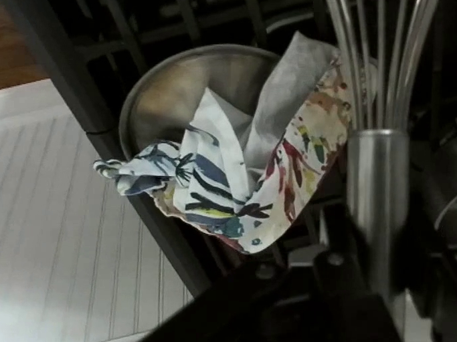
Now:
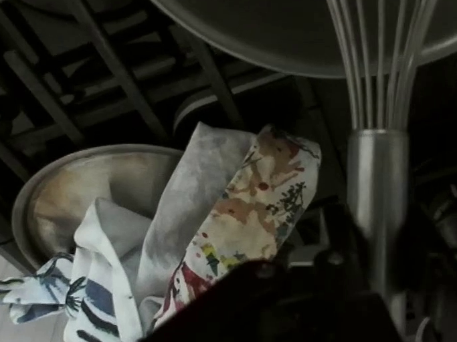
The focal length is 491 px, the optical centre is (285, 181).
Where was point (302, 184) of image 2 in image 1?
[367, 89]
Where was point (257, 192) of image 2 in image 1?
[339, 90]
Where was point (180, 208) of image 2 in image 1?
[281, 97]
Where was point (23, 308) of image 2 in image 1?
[130, 182]
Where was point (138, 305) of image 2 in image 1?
[246, 171]
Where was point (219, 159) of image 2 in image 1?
[311, 62]
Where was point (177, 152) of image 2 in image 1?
[273, 55]
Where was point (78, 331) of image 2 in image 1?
[191, 193]
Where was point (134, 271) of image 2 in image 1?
[243, 144]
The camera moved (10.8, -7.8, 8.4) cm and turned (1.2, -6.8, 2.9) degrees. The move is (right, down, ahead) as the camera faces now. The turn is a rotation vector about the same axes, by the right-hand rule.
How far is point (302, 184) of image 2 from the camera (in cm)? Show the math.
Same point in image 1: (367, 89)
Lens distortion: small
With the camera's turn undone = (367, 89) rotated by (-1.2, 6.8, -2.9) degrees = (423, 92)
Disparity in x = 423 − 302 = 121 px
Pixels from centre = 423 − 285 = 138 px
Depth = (focal length × move right − pixels from centre × move ahead) ÷ disparity = (491 × 10.8 − 138 × 8.4) ÷ 121 = (5302.8 − 1159.2) ÷ 121 = 4143.6 ÷ 121 = 34.2 cm
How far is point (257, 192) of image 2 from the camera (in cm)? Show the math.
Same point in image 1: (339, 90)
Lens distortion: small
With the camera's turn undone = (339, 90) rotated by (-1.2, 6.8, -2.9) degrees = (394, 95)
Disparity in x = 394 − 257 = 137 px
Pixels from centre = 394 − 285 = 109 px
Depth = (focal length × move right − pixels from centre × move ahead) ÷ disparity = (491 × 10.8 − 109 × 8.4) ÷ 137 = (5302.8 − 915.6) ÷ 137 = 4387.2 ÷ 137 = 32.0 cm
